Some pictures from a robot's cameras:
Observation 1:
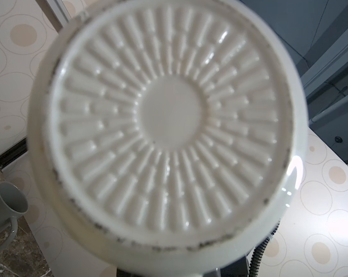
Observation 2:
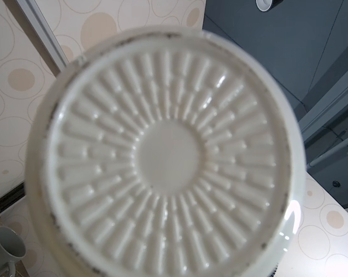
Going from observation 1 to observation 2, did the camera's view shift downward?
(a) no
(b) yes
a
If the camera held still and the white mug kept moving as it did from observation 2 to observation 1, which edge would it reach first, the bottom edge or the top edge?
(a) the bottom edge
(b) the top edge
b
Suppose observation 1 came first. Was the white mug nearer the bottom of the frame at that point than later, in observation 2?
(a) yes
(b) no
b
